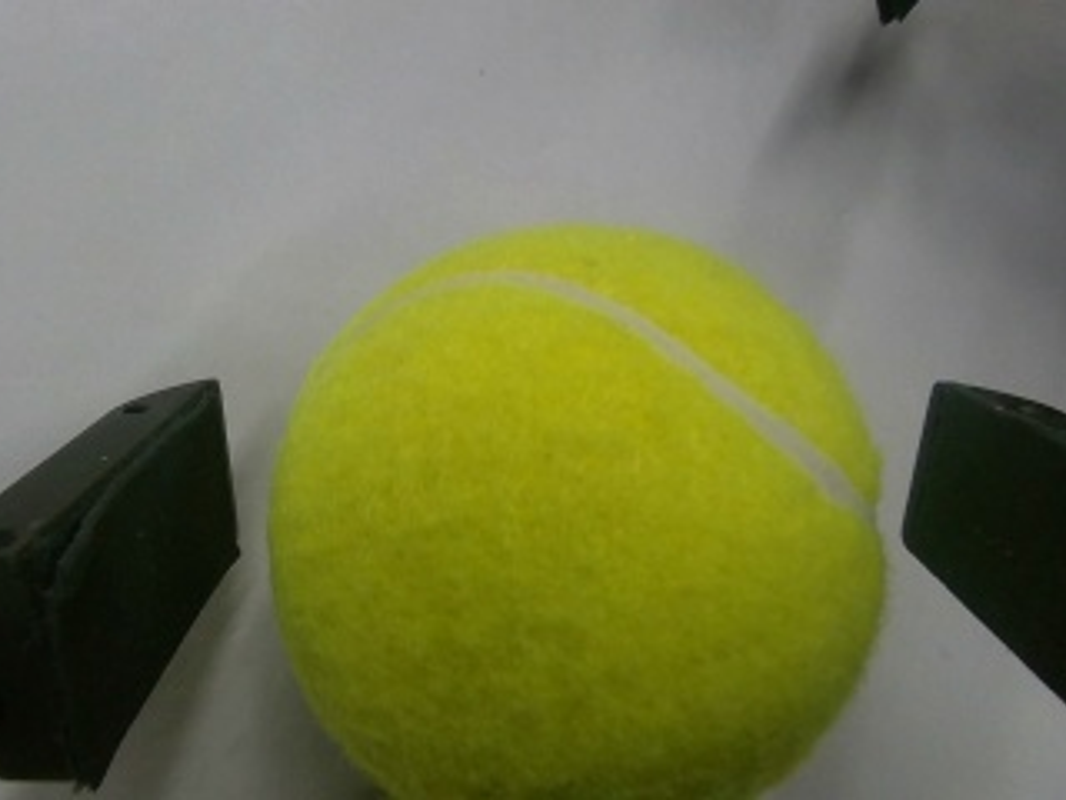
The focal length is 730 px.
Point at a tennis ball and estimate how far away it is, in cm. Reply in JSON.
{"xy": [574, 541], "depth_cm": 5.3}
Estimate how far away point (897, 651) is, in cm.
12.9
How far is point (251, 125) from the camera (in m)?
0.130
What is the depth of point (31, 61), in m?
0.123
